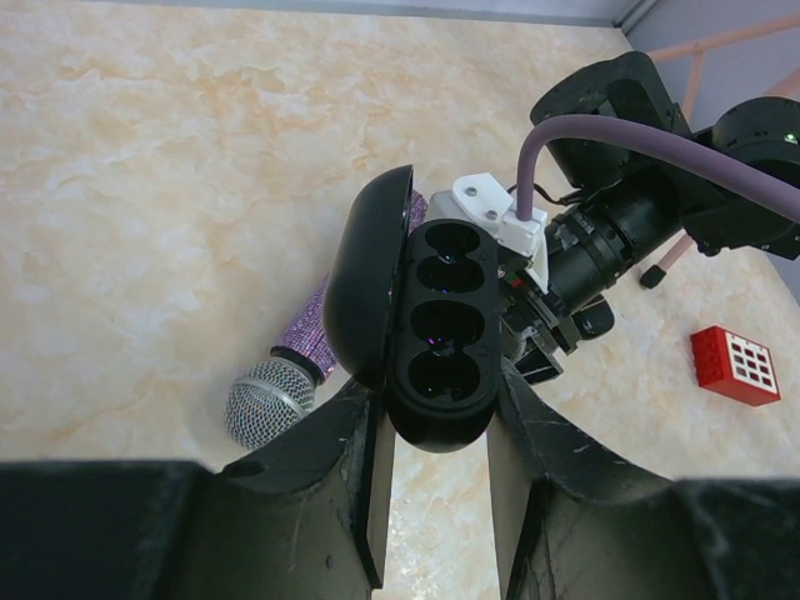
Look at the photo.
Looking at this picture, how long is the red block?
About 10.4 cm

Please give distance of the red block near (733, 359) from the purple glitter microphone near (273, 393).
About 49.7 cm

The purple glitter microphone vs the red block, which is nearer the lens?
The purple glitter microphone

